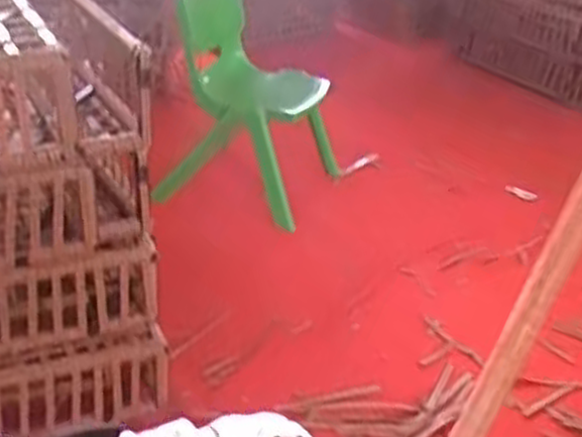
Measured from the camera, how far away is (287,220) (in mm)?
1815

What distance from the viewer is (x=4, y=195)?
0.992m

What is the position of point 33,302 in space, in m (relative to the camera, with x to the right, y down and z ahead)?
(-0.366, 0.119, 1.138)

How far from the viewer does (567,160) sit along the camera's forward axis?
2339 mm

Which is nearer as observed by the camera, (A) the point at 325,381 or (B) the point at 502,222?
(A) the point at 325,381

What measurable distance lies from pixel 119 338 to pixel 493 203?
1173 millimetres

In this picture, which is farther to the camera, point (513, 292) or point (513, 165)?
point (513, 165)

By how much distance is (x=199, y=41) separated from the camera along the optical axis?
6.315ft

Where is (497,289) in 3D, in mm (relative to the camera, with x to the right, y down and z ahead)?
(432, 148, 1698)

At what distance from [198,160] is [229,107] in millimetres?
156

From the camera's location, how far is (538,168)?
7.460 feet

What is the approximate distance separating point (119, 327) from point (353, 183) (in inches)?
42.02

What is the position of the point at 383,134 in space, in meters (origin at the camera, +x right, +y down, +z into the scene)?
(0.278, -0.251, 2.426)

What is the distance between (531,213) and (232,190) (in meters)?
0.752

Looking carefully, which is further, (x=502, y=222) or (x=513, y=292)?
(x=502, y=222)

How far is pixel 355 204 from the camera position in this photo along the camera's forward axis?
2.058 metres

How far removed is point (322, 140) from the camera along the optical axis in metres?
2.129

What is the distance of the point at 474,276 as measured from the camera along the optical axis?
1.749 m

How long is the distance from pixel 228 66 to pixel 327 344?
2.812 feet

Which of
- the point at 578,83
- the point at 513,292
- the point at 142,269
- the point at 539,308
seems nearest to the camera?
the point at 539,308

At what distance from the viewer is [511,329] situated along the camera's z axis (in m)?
0.306

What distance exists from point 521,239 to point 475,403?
166.8cm

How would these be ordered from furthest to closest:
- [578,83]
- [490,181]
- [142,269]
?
[578,83] → [490,181] → [142,269]
